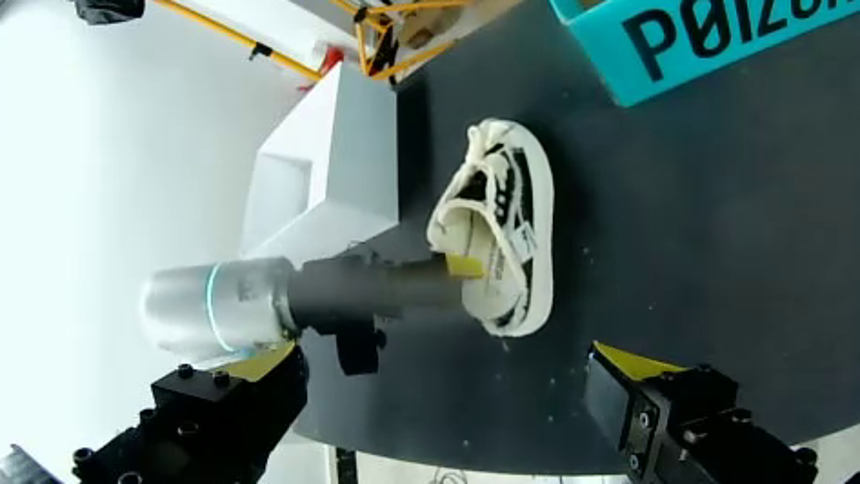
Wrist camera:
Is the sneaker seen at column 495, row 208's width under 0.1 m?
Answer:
No.
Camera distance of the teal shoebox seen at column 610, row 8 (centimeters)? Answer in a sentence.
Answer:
From the viewpoint of this photo, the teal shoebox seen at column 610, row 8 is 27 cm away.
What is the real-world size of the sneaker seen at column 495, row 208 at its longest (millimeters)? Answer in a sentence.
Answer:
In real life, the sneaker seen at column 495, row 208 is about 243 mm long.
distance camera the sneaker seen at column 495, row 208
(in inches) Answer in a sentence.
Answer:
The sneaker seen at column 495, row 208 lies at roughly 15 in from the camera.
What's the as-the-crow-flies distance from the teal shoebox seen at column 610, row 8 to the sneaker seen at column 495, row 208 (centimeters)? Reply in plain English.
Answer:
Straight-line distance, the teal shoebox seen at column 610, row 8 to the sneaker seen at column 495, row 208: 22 cm.
